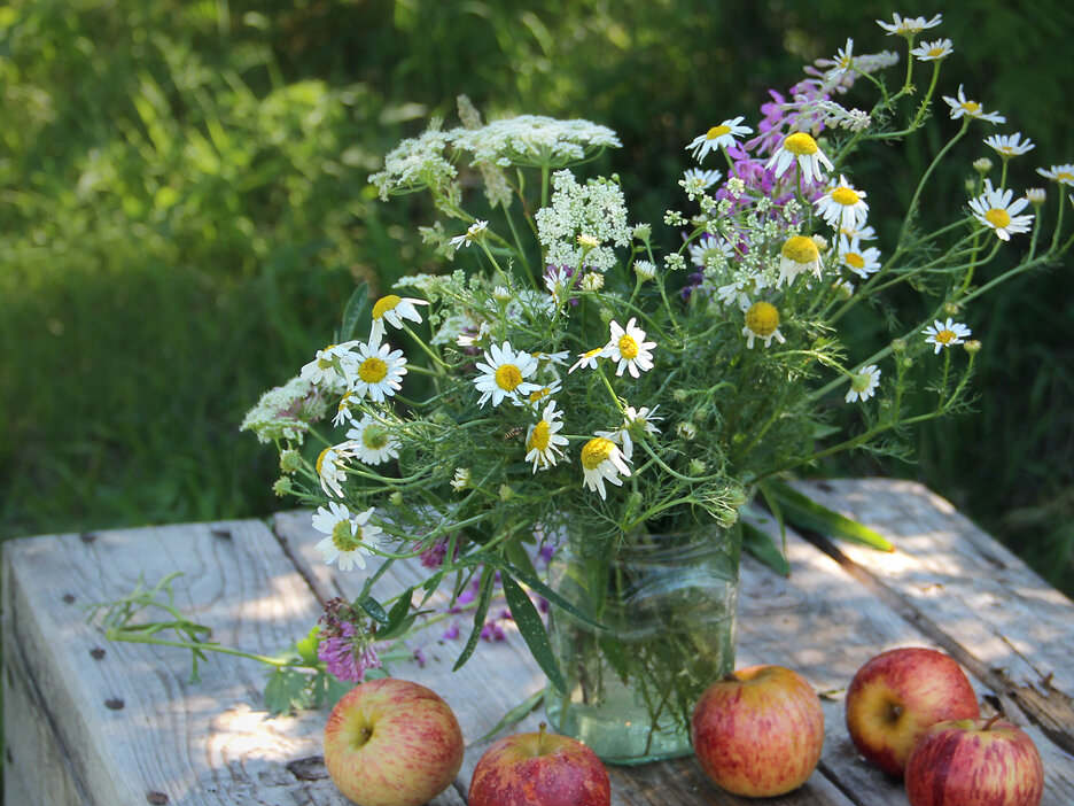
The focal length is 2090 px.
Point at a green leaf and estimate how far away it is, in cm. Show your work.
Location: (537, 587)
Edge pixels: (472, 553), (605, 628)
Size in the image = sqrt((605 - 472)^2 + (628 - 553)^2) = 153 px
Physical size: about 7.6 cm
Distance from the camera = focal length * physical size / size in the image = 2090 * 7.6 / 153 = 103.8 cm
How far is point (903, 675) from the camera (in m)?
1.13
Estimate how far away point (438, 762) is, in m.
1.08
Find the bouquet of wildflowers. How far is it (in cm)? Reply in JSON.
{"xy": [652, 326], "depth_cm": 103.6}
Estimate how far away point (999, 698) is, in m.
1.23
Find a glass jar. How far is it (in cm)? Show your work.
Location: (641, 637)
Edge pixels: (601, 757), (681, 533)
Size in the image = sqrt((681 - 601)^2 + (757 - 533)^2) = 238 px
Physical size: about 12.9 cm
Distance from the camera = focal length * physical size / size in the image = 2090 * 12.9 / 238 = 113.3 cm
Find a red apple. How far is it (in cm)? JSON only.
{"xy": [539, 803], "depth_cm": 102.3}
